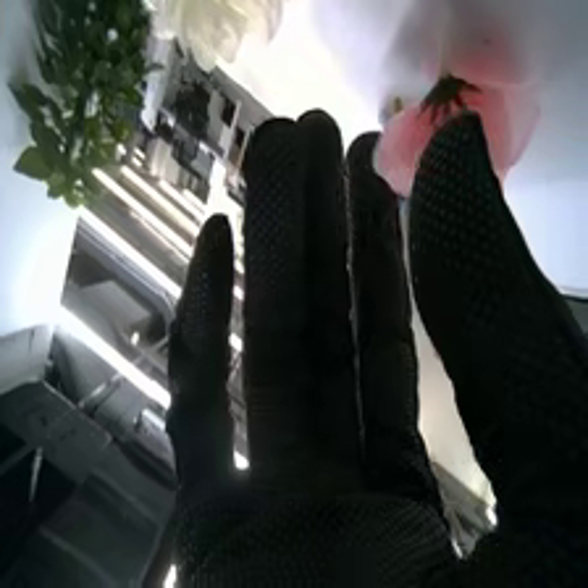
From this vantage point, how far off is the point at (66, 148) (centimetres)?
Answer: 269.4 centimetres
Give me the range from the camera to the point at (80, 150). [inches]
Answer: 108.0 inches
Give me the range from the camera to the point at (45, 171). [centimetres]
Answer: 264.0 centimetres
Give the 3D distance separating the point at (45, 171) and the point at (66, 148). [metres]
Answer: 0.205 metres
